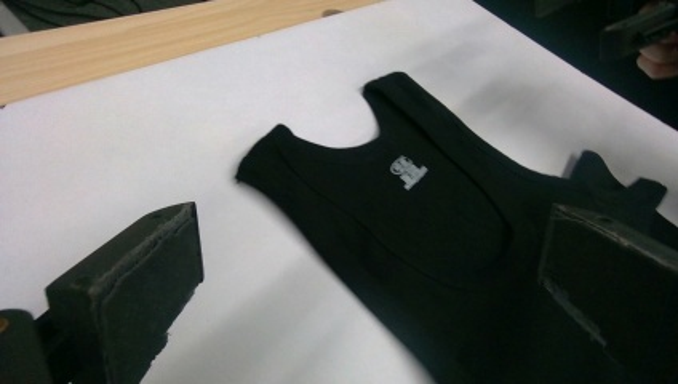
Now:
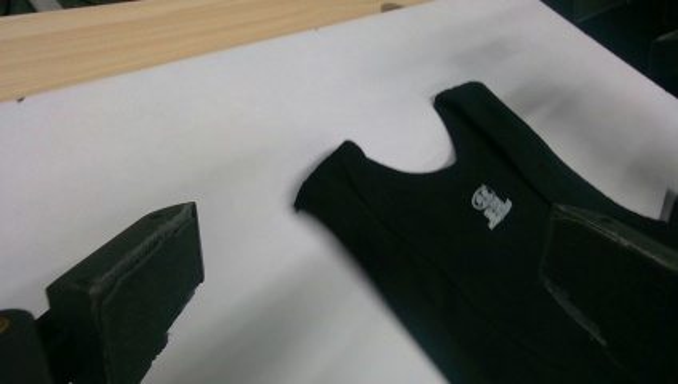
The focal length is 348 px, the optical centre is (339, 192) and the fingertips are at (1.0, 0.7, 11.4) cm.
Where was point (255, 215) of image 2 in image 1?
[203, 187]
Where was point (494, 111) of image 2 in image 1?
[415, 95]
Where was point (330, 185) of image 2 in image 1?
[265, 160]
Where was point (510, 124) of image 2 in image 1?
[429, 105]
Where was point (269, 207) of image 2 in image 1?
[215, 180]
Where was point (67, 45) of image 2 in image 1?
[38, 62]
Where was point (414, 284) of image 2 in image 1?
[337, 233]
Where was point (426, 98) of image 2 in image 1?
[355, 88]
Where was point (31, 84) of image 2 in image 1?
[9, 95]
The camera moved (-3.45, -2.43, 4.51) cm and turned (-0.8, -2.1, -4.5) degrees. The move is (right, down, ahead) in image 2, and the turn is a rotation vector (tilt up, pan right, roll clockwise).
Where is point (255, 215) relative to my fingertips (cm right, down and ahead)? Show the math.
In image 1: (203, 187)
Lens distortion: small
Corrected for the turn = (203, 187) rotated by (0.8, 2.1, 4.5) degrees = (218, 172)
Parallax in y = 172 - 215 = -43 px
Pixels from centre = 172 - 192 = -20 px
Depth = (focal length × move down - pixels from centre × move ahead) / parallax = (348 × (-2.43) - (-20) × 4.51) / (-43) = (-845.64 - (-90.2)) / (-43) = -755.44 / (-43) = 17.6 cm
Right of the camera = (x - centre x) × depth / focal length = (255 - 339) × 17.6 / 348 = -4.2 cm
Down from the camera = (y - centre y) × depth / focal length = (215 - 192) × 17.6 / 348 = 1.2 cm
Offset = (right, down, depth) - fingertips = (-4.2, 1.2, 17.6) - (1.0, 0.7, 11.4) = (-5.2, 0.5, 6.2) cm
Between the fingers? no
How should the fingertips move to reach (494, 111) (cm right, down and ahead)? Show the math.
In image 1: (415, 95)
Lens distortion: small
Corrected for the turn = (415, 95) rotated by (0.8, 2.1, 4.5) degrees = (436, 96)
Parallax in x = 436 - 494 = -58 px
Pixels from centre = 436 - 339 = 97 px
Depth = (focal length × move right - pixels from centre × move ahead) / parallax = (348 × (-3.45) - 97 × 4.51) / (-58) = (-1200.6 - 437.47) / (-58) = -1638.07 / (-58) = 28.2 cm
Right of the camera = (x - centre x) × depth / focal length = (494 - 339) × 28.2 / 348 = 12.6 cm
Down from the camera = (y - centre y) × depth / focal length = (111 - 192) × 28.2 / 348 = -6.6 cm
Offset = (right, down, depth) - fingertips = (12.6, -6.6, 28.2) - (1.0, 0.7, 11.4) = (11.6, -7.3, 16.8) cm
Between the fingers? no
